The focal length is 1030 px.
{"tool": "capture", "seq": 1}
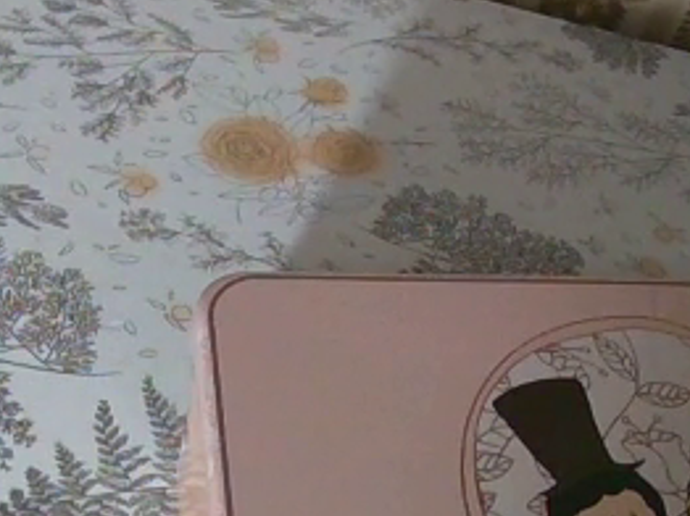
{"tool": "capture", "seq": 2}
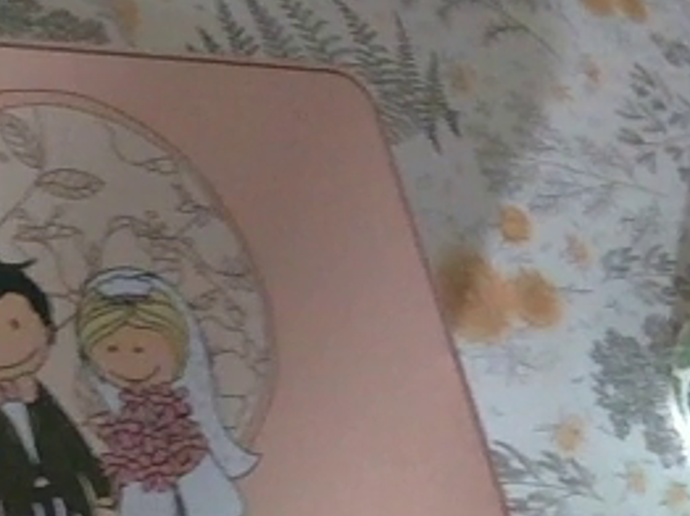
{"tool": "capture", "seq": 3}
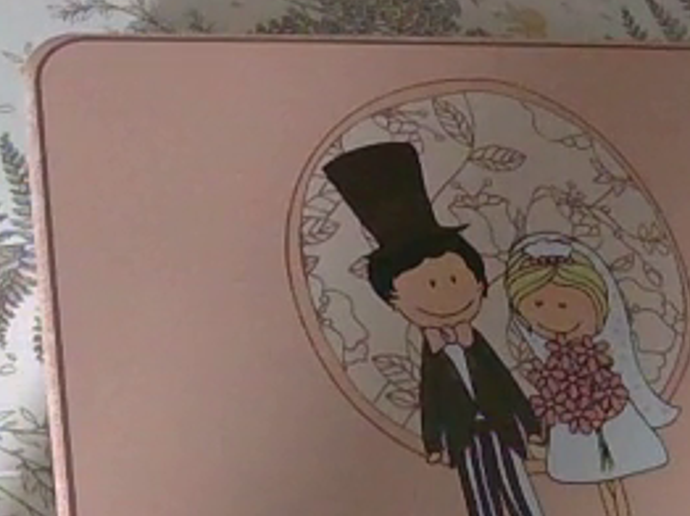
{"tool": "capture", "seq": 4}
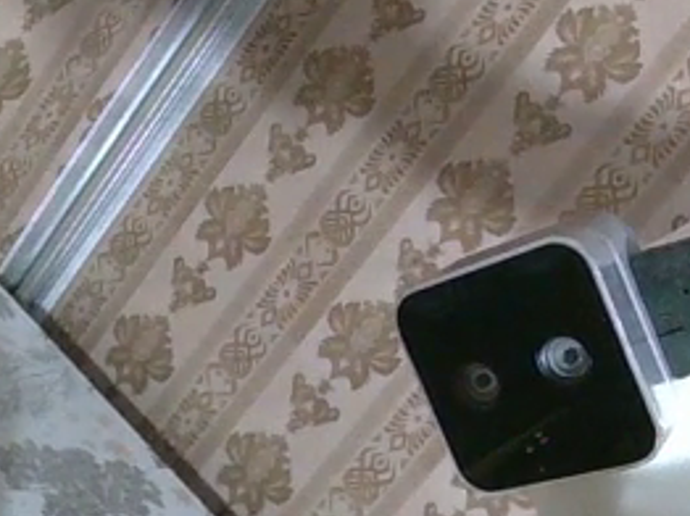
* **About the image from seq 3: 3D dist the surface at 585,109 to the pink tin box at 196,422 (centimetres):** 15.4
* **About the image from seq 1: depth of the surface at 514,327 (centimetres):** 28.8
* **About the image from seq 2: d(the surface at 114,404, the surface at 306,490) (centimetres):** 5.7
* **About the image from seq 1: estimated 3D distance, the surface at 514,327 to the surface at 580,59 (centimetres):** 28.8
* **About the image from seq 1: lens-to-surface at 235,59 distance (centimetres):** 47.4
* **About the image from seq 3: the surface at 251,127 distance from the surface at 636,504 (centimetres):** 14.0
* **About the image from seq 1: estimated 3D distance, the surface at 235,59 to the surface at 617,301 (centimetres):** 24.0
